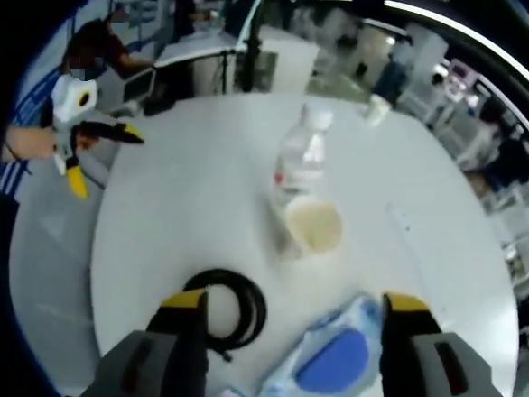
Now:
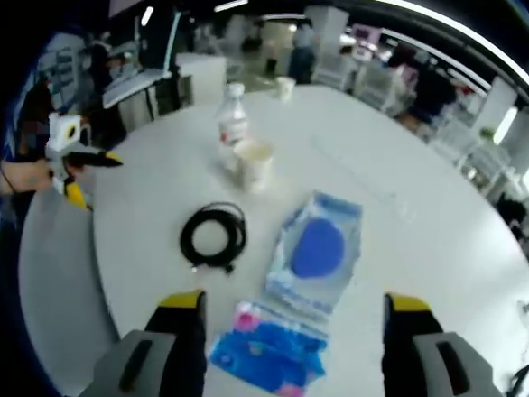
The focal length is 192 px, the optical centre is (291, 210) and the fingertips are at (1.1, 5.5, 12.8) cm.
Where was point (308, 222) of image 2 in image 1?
[341, 331]
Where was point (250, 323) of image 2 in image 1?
out of view
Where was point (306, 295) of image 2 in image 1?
out of view
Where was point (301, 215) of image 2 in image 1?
[337, 319]
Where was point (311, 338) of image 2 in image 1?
out of view
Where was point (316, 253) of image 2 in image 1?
[333, 369]
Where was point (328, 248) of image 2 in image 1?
[348, 366]
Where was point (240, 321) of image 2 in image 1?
out of view
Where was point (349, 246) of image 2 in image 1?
[370, 367]
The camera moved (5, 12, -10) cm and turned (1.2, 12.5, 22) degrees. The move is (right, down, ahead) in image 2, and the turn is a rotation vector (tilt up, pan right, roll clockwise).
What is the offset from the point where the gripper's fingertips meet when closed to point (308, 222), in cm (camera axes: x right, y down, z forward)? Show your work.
Match in image 1: (341, 331)
Lens distortion: too large to triangulate
Depth by eye ≈ 32.2 cm
Right of the camera = (x - centre x) · depth / focal length = (308 - 291) · 32.2 / 192 = 2.9 cm
Down from the camera = (y - centre y) · depth / focal length = (222 - 210) · 32.2 / 192 = 2.0 cm
Offset = (right, down, depth) - fingertips = (2.9, 2.0, 32.2) - (1.1, 5.5, 12.8) = (1.8, -3.5, 19.4) cm
Between the fingers? no
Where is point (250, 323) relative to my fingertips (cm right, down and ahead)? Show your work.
Match in image 1: out of view, so can't triangulate
Depth by eye ≈ 21.4 cm
Right of the camera ≈ -5.4 cm
Down from the camera ≈ 14.7 cm
Offset = (right, down, depth) - fingertips = (-5.4, 14.7, 21.4) - (1.1, 5.5, 12.8) = (-6.5, 9.2, 8.6) cm
Between the fingers? no
